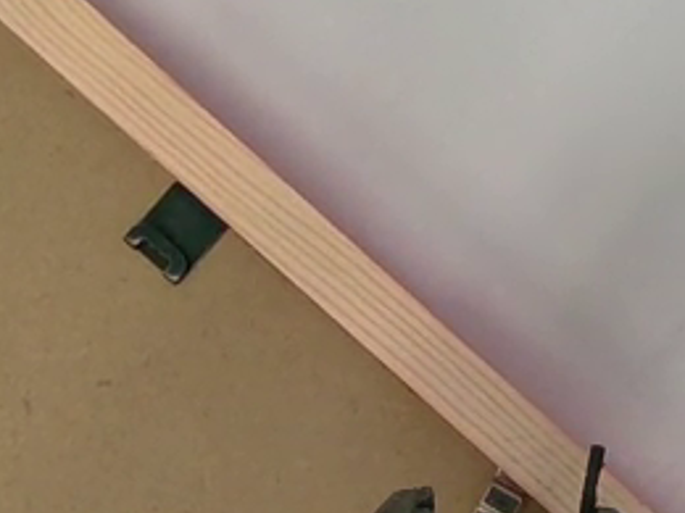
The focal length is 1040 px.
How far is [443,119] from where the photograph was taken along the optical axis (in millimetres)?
229

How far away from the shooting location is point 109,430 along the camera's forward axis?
228 millimetres

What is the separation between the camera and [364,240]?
0.226 m

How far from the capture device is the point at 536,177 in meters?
0.226

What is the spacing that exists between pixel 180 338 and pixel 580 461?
89 millimetres

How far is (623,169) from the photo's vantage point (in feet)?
0.734

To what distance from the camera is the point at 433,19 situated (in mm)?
232

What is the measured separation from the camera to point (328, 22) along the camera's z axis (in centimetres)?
23.4

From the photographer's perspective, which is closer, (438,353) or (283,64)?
(438,353)

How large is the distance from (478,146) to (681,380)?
6.8cm

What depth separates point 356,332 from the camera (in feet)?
0.695

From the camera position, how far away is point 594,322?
8.73 inches

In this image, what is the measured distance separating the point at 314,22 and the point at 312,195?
0.038 meters

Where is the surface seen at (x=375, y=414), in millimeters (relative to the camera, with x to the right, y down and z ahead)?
(7, 34, 222)

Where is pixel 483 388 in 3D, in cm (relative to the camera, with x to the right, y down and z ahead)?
(2.9, 2.7, 20.8)

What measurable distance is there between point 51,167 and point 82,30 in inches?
1.18

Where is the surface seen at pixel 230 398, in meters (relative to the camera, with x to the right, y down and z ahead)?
(-0.023, 0.031, 0.226)

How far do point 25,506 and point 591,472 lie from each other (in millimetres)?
122

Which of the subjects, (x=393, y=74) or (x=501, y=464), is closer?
(x=501, y=464)

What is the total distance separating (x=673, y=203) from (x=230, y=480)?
113 mm
